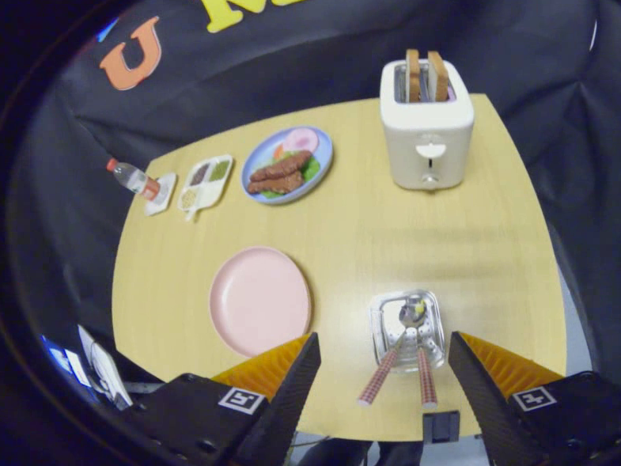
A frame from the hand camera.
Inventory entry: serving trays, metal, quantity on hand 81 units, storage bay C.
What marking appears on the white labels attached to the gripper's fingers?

Black-and-white square marker patterns.

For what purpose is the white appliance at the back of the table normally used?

Toasting slices of bread.

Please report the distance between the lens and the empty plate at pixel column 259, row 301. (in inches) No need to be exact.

17 in

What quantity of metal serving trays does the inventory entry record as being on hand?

81 units.

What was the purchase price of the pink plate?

The photo does not show what the pink plate cost, so its price cannot be determined.

